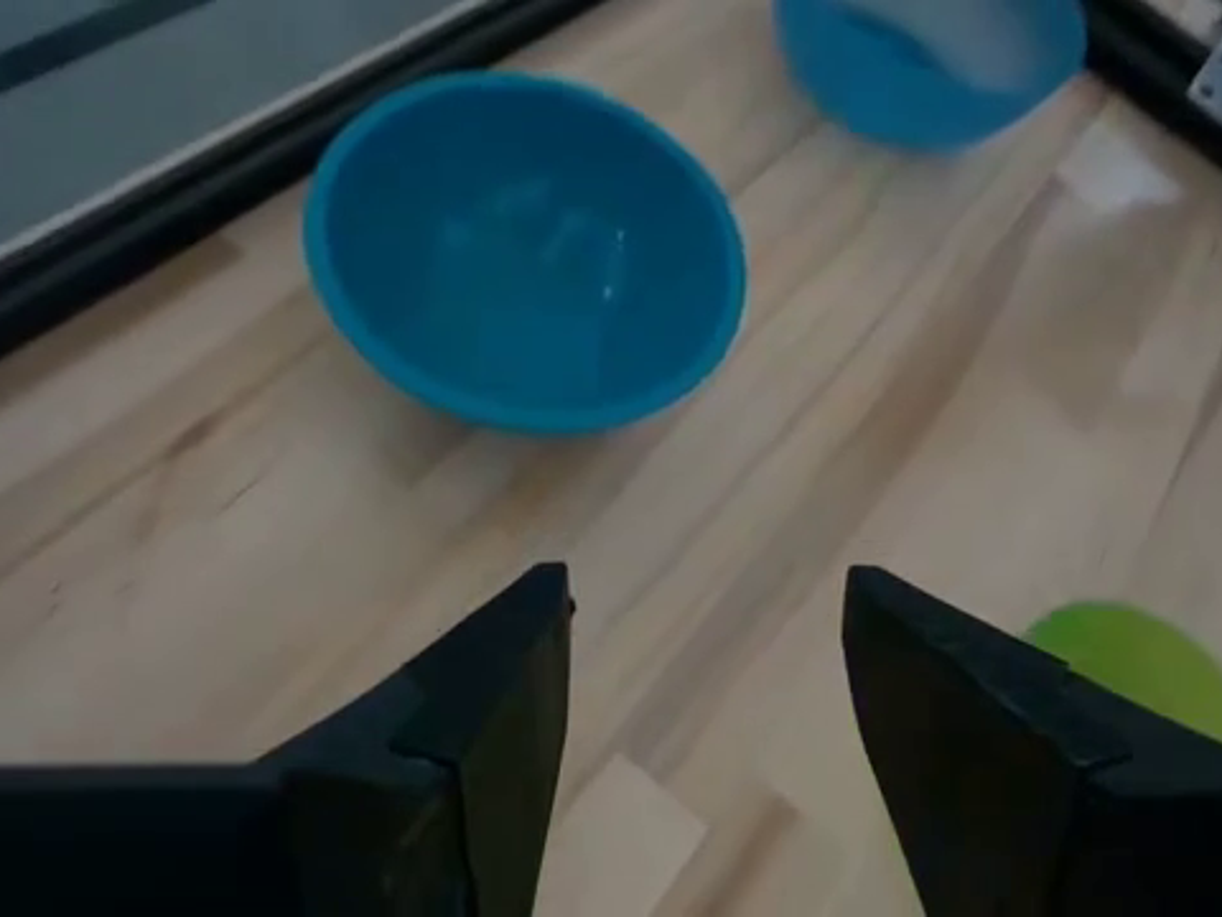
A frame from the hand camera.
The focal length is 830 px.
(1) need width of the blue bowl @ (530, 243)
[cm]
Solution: 15.2 cm.
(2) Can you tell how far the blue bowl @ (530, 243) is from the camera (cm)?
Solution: 34.1 cm.
